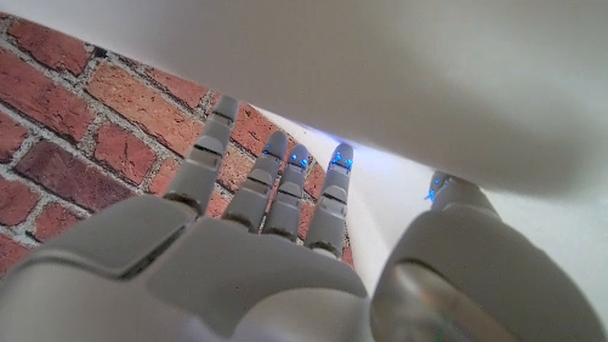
Checking: how far is the point at (86, 96) from the point at (40, 240)?
A. 9.8 cm B. 20.7 cm C. 4.7 cm D. 43.6 cm

B

how far away is the point at (112, 160) from the camera in this shot
A. 80.4 cm B. 159.6 cm C. 40.4 cm

C

please estimate depth for the point at (86, 96)
A. 26.5 cm B. 39.1 cm C. 18.0 cm D. 12.3 cm

B

Check: the point at (16, 78) nearer than 60 cm to camera?
A. Yes B. No

A

